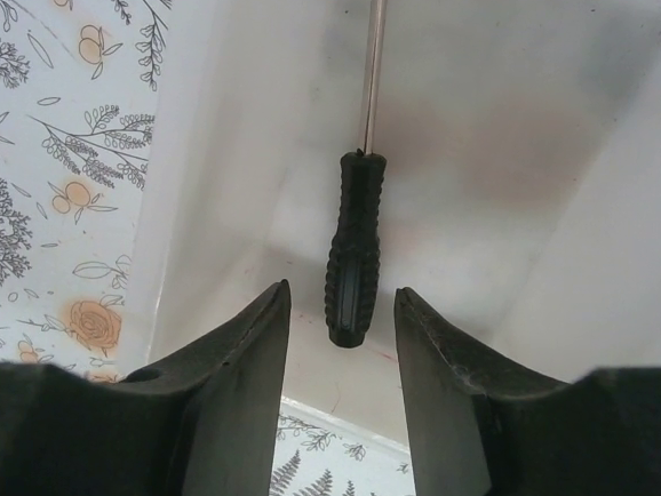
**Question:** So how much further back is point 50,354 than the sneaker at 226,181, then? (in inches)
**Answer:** This image doesn't seem to have a sneaker in it.

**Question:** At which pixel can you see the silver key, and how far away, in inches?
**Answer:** I can't tell, because I don't see any silver key.

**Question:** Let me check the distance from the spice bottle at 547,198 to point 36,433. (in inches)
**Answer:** No spice bottle in view, so I can't say.

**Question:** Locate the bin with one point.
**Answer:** 527,136

